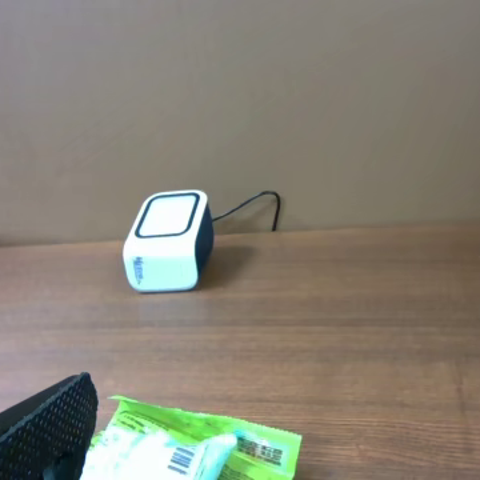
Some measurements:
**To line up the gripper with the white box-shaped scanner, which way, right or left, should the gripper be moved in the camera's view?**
Left

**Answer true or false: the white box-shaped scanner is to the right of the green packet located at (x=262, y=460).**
False

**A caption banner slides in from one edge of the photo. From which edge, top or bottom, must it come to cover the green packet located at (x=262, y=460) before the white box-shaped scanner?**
Bottom

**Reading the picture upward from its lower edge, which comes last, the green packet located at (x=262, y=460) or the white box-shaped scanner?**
The white box-shaped scanner

